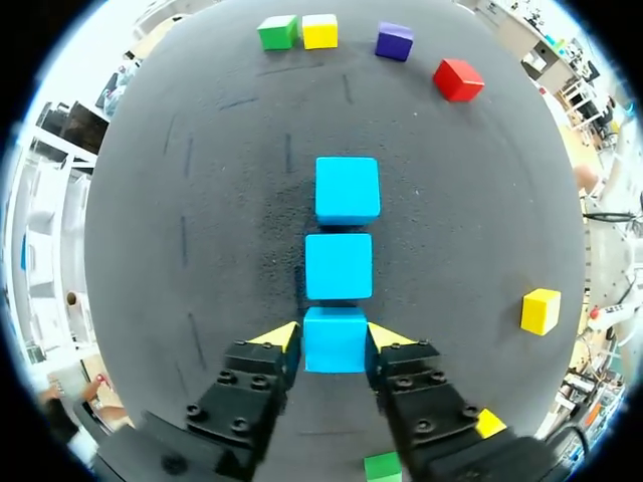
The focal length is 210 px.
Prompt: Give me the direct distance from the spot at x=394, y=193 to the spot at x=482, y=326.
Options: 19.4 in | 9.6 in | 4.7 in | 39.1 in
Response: 4.7 in

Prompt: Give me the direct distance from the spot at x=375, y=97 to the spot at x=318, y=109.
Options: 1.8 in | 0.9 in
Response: 1.8 in

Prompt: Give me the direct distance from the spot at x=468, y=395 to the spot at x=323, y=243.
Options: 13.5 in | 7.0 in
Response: 7.0 in

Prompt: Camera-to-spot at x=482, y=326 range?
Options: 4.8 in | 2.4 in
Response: 4.8 in

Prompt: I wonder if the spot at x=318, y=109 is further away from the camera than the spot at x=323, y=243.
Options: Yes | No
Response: Yes

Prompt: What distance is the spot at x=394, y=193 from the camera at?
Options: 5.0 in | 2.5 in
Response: 5.0 in

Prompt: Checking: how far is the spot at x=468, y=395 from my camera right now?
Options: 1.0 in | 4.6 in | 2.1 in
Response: 4.6 in

